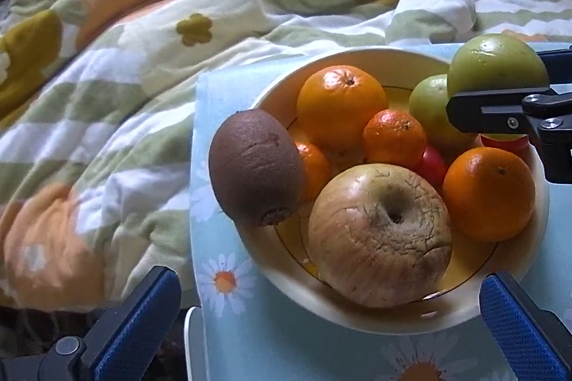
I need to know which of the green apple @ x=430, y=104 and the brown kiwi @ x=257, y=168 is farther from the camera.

green apple

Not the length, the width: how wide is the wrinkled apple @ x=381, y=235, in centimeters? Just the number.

6.7

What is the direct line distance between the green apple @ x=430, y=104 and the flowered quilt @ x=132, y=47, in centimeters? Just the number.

53.0

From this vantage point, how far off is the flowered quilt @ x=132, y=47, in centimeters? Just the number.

51.6

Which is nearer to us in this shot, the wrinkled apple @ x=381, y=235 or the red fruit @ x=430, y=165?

wrinkled apple

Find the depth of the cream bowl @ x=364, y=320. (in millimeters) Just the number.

158

